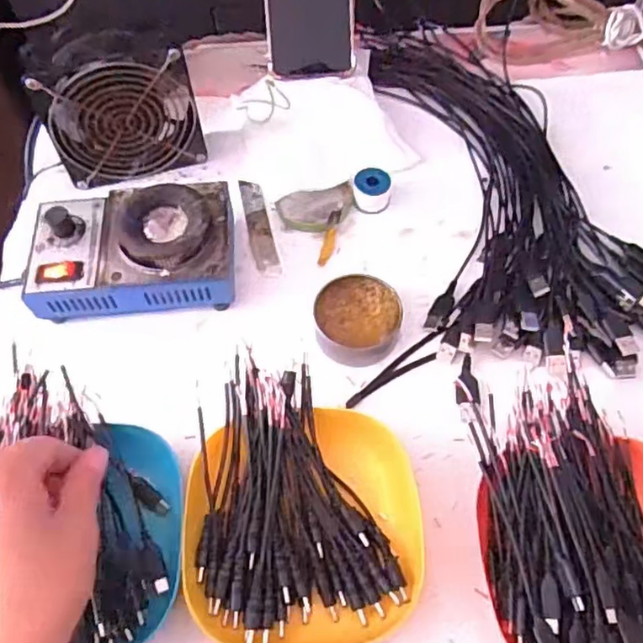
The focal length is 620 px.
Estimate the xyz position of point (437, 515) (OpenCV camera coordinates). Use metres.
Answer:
(0.074, 0.124, 0.399)

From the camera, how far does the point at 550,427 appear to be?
14.95 inches

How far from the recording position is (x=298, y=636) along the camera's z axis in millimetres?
353

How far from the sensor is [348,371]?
17.82 inches

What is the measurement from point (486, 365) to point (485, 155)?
20.5cm

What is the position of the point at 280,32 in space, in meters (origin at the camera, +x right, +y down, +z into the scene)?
(-0.036, -0.257, 0.554)

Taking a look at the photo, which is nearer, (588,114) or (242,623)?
(242,623)

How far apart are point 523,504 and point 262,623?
0.16m

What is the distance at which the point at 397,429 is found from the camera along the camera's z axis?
1.388ft

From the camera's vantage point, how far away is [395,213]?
1.715 ft

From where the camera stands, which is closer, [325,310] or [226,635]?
[226,635]

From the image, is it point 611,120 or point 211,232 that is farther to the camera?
point 611,120

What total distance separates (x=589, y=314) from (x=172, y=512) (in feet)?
1.05

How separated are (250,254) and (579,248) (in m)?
0.26

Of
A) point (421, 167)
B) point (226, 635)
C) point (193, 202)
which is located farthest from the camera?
point (421, 167)

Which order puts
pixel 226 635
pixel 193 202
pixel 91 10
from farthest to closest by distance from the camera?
1. pixel 91 10
2. pixel 193 202
3. pixel 226 635

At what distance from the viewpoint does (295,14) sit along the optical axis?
0.55m

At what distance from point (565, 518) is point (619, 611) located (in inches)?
2.11

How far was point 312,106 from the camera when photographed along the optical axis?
556 millimetres

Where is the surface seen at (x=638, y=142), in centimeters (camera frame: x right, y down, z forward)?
(27.5, -15.5, 54.3)

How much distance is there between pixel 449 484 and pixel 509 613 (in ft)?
0.29

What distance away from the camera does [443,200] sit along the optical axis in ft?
1.73

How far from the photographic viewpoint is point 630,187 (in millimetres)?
527
